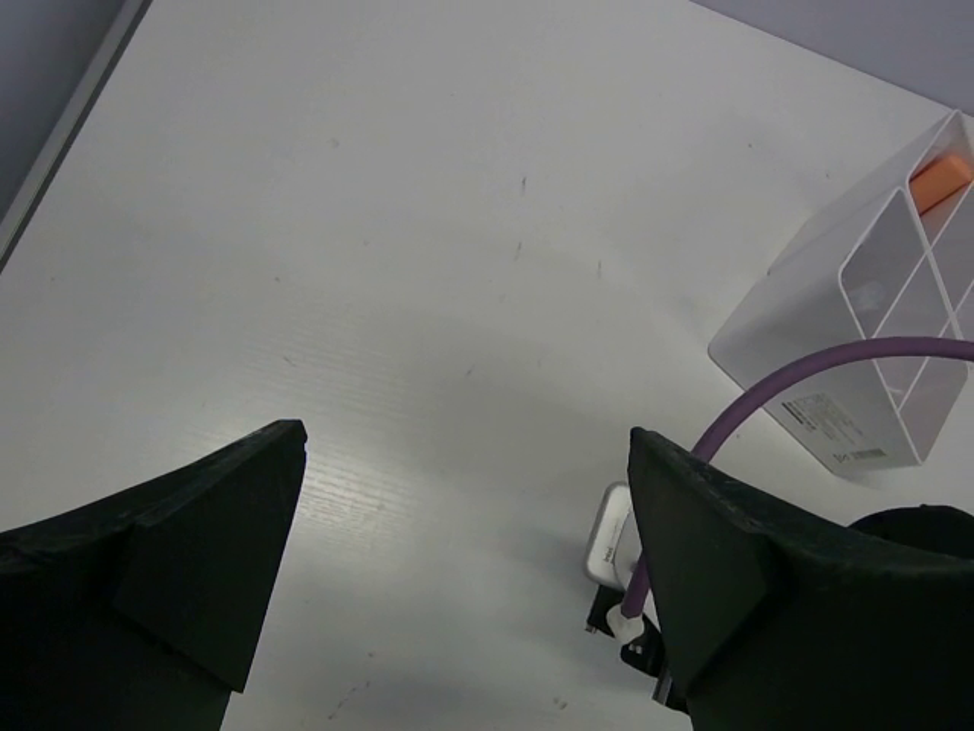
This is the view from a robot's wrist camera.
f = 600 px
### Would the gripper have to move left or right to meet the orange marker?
Right, that's it.

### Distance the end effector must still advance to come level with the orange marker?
Around 29.0cm to go.

